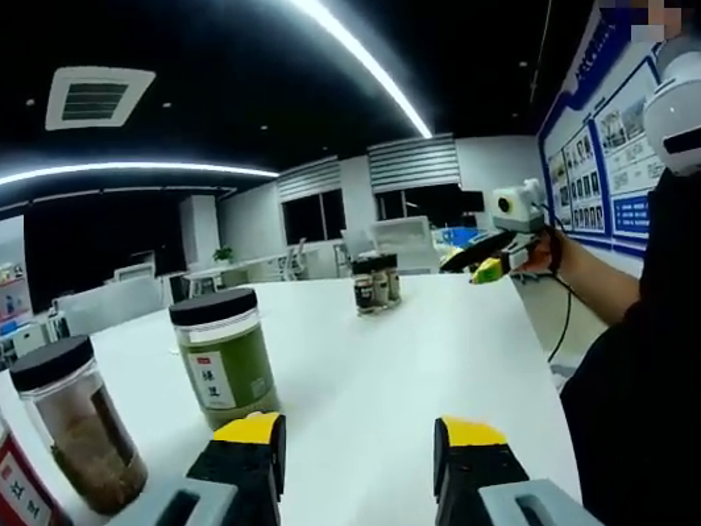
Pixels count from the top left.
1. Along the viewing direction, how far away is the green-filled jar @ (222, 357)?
roughly 19.5 centimeters
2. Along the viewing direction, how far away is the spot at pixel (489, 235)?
roughly 39.6 centimeters
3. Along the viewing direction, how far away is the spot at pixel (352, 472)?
roughly 15.2 centimeters
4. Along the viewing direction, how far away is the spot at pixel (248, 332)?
roughly 21.4 centimeters
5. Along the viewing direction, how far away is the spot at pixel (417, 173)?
roughly 440.0 centimeters
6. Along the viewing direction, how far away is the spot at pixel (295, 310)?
roughly 64.9 centimeters
